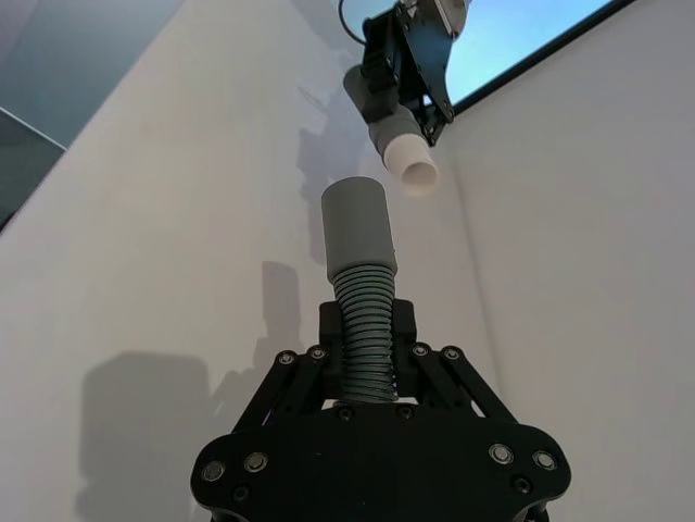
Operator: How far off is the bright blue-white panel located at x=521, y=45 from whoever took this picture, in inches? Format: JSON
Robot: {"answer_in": 31.6}
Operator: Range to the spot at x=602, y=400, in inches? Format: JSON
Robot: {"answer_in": 17.0}
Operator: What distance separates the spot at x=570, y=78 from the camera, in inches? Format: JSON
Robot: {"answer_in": 27.7}
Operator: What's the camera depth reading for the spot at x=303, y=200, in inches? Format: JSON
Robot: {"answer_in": 14.0}
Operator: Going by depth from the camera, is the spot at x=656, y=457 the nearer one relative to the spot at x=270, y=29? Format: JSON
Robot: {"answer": true}
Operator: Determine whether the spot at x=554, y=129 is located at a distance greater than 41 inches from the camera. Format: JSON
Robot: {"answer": false}
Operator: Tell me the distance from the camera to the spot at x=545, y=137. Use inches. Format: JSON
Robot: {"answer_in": 26.5}
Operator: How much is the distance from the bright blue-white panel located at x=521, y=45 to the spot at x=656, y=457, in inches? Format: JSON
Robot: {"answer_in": 28.5}
